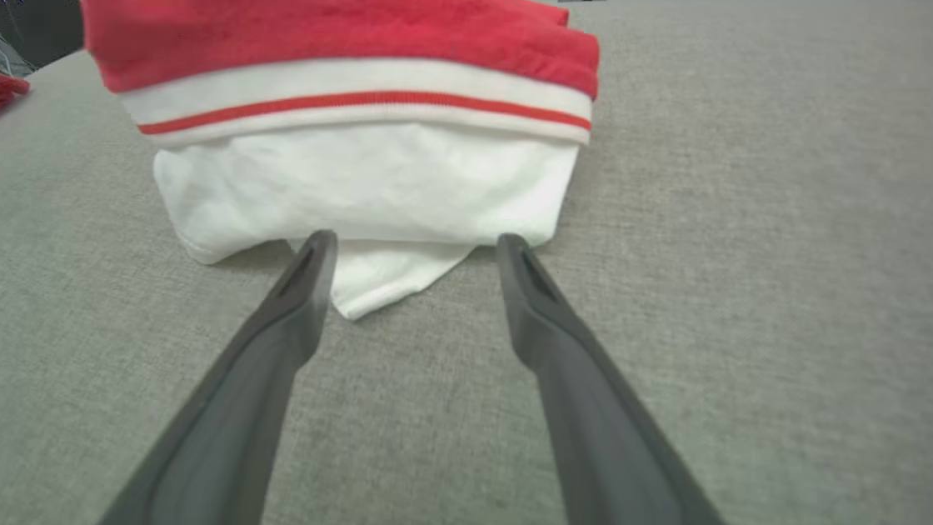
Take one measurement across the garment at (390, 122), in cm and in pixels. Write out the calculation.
Physical span ~ 14.2 cm
Endpoints: (136, 122), (589, 122)
Span in pixels = 589 - 136 = 453 px
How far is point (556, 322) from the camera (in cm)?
7.8
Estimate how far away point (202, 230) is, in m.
0.138
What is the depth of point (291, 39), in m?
0.112
